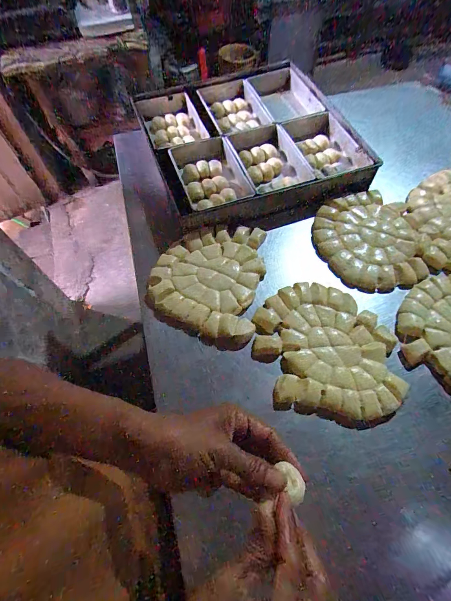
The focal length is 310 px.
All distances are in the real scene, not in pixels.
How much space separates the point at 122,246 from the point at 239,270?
135.6 centimetres

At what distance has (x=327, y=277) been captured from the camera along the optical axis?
0.580 m

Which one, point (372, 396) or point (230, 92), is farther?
point (230, 92)

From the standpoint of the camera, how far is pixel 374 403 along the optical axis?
1.502 ft

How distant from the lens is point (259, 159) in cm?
72.5

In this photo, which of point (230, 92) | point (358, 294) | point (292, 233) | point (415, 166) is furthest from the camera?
point (415, 166)

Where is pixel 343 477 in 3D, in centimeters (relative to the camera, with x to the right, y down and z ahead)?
(16.7, 24.9, 43.6)

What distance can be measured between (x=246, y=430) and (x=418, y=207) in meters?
0.605

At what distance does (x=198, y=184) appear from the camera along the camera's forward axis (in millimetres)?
668

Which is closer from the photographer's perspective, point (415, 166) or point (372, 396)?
point (372, 396)

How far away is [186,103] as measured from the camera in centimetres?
82.8

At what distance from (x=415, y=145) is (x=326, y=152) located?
0.602m

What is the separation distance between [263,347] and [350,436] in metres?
0.182

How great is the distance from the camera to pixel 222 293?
56.3cm

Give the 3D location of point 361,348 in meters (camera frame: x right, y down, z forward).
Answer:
(0.221, 0.078, 0.503)

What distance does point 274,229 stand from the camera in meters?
0.639

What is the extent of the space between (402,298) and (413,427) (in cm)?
21.5

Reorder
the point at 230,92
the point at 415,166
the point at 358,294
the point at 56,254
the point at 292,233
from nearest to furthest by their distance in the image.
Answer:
1. the point at 358,294
2. the point at 292,233
3. the point at 230,92
4. the point at 415,166
5. the point at 56,254

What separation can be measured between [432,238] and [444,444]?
0.369m

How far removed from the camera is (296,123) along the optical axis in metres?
0.759

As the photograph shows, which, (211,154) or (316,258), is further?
(211,154)

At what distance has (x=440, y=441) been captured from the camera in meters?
0.458

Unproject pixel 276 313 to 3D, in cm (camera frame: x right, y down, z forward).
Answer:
(8.9, 2.2, 53.9)
